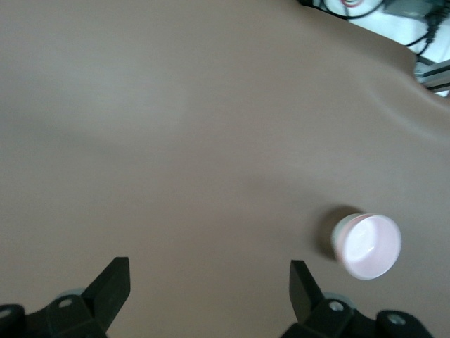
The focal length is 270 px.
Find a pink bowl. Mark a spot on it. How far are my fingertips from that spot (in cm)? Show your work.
Where the fingertips would meet: at (210, 275), depth ~ 16.4 cm
Pink bowl: at (368, 246), depth ~ 53.1 cm
Forward = object depth - fingertip depth = 53.1 - 16.4 = 36.7 cm
Right of the fingertips ~ 28.7 cm
Down from the fingertips ~ 8.3 cm
Distance = sqrt(forward**2 + right**2 + down**2) = sqrt(36.7**2 + 28.7**2 + 8.3**2) = 47.3 cm
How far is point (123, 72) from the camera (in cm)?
50.2
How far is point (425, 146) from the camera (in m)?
0.53
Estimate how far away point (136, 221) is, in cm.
53.2
